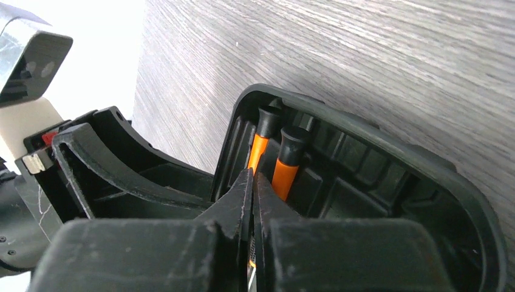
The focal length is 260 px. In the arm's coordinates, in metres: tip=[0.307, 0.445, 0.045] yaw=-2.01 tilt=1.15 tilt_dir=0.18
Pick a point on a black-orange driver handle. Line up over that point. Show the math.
Black-orange driver handle: pixel (296, 135)
Where the gripper would land: (296, 171)
Gap right in the picture ≈ 0.030 m
Gap up in the picture ≈ 0.023 m
Picture right, in the arm's axes = (cos(yaw), sin(yaw)) = (cos(-2.01), sin(-2.01)) = (-0.425, -0.905)
Picture up, in the arm's axes = (-sin(yaw), cos(yaw)) = (0.905, -0.425)
Move = gap right × picture right + gap up × picture up = 0.030 × (-0.425, -0.905) + 0.023 × (0.905, -0.425) = (0.008, -0.037) m
Target = tip + move = (0.307, 0.445) + (0.008, -0.037) = (0.315, 0.408) m
Distance to move = √(0.008² + (-0.037)²) = 0.038 m
Lined up already (within 0.02 m)? 0.038 ≥ 0.02, so no
